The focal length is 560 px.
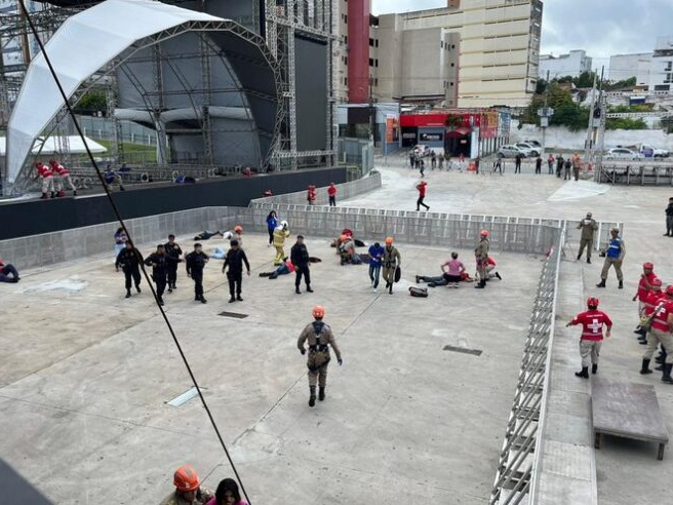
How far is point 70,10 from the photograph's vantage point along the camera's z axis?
32721mm

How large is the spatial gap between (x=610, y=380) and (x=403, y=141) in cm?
6453

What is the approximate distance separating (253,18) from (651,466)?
32.5m

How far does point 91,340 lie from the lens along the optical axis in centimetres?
1130

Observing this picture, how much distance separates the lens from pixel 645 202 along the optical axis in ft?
107

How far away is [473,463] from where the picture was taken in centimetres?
704

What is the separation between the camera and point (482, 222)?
20.5 m

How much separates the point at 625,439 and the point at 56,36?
2380 centimetres

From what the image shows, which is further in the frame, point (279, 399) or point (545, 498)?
point (279, 399)

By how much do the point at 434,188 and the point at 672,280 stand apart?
24.2m

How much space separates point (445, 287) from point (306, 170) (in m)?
20.8

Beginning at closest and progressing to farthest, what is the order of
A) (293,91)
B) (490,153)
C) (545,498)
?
1. (545,498)
2. (293,91)
3. (490,153)

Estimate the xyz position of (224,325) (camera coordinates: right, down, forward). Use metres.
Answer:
(-2.45, 1.60, 12.21)

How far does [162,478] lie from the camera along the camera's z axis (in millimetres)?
6659

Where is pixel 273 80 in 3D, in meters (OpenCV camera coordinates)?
(-3.77, -10.26, 33.52)

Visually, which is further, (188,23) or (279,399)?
(188,23)

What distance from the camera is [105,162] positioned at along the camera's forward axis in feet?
133

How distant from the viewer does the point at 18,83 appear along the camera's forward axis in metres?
34.3

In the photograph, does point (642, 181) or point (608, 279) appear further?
point (642, 181)

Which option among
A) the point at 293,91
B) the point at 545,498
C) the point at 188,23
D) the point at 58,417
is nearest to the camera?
the point at 545,498

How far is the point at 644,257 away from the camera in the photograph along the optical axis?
1935 centimetres

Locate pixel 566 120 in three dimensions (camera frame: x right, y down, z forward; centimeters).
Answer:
(2883, -1651, 7073)

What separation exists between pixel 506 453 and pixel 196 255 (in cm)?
902
